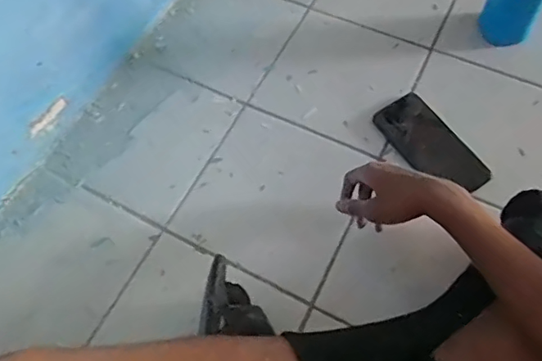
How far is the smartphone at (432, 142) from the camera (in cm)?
67.1
